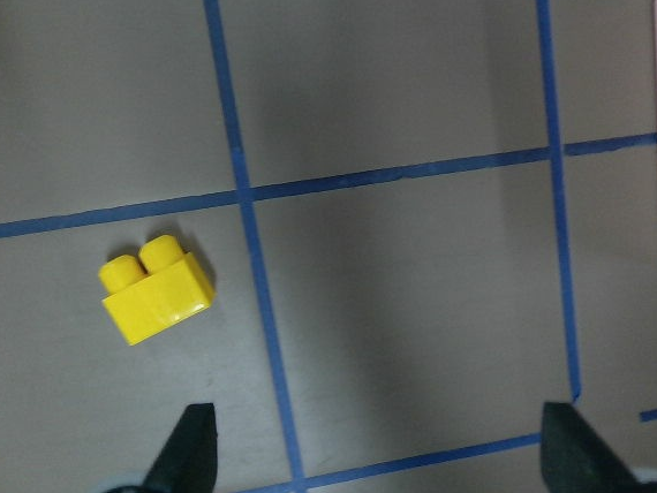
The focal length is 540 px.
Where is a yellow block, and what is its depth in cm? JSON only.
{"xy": [146, 303], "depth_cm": 37.9}
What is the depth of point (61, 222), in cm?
38.3
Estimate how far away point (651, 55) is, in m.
0.396
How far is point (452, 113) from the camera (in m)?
0.392
